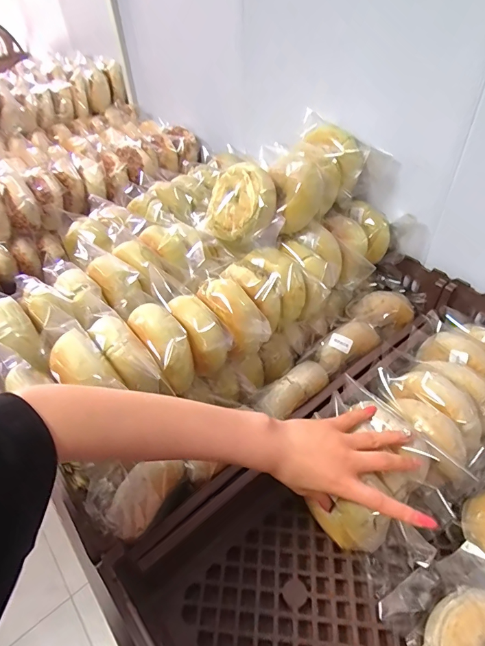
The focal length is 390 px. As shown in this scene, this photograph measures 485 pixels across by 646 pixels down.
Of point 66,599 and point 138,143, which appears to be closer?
point 138,143

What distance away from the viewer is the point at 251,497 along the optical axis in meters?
0.476

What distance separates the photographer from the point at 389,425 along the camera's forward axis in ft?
1.404

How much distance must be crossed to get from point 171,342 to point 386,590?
0.344m

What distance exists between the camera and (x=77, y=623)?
45.94 inches

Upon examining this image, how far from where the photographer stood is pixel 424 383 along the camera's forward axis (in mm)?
467

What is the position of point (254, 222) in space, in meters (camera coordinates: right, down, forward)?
(0.015, -0.129, 0.497)

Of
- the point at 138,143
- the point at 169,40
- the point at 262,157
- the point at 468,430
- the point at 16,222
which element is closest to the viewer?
the point at 468,430

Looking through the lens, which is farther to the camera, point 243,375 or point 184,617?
point 243,375

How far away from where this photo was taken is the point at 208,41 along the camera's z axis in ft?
3.300

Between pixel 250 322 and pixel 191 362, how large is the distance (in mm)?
82

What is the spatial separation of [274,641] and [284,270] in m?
0.399

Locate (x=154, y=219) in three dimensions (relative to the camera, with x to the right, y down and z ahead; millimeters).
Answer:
(-138, -163, 608)

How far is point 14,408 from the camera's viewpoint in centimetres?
26.8

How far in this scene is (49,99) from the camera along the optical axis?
846mm

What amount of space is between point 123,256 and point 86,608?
46.77 inches

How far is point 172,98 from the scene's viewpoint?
1024mm

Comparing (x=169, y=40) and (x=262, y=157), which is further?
(x=169, y=40)

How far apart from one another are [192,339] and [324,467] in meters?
0.187

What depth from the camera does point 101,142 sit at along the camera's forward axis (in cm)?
80.1

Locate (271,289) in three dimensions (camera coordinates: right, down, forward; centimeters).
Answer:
(3.5, -4.2, 48.2)

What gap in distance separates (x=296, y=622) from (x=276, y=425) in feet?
0.674

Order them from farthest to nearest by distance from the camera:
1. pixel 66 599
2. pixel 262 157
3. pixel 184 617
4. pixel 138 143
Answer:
1. pixel 66 599
2. pixel 138 143
3. pixel 262 157
4. pixel 184 617
